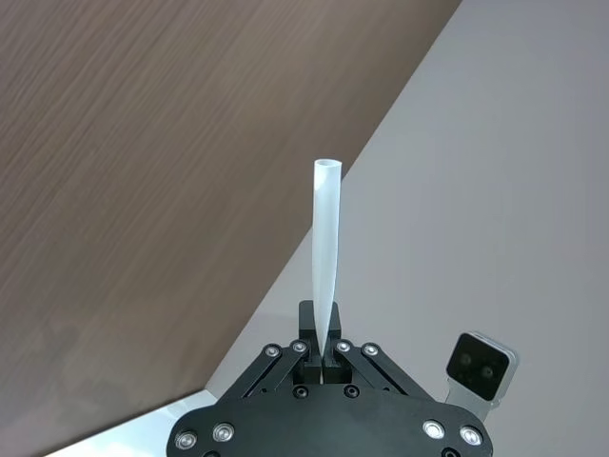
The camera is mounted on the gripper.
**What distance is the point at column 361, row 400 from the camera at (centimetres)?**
11.0 centimetres

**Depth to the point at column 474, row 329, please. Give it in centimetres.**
67.3 centimetres

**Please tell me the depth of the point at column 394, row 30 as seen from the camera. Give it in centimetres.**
59.5 centimetres

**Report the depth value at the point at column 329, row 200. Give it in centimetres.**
13.4 centimetres

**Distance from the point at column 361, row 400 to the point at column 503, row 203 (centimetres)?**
69.5 centimetres

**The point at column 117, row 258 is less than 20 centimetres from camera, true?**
no

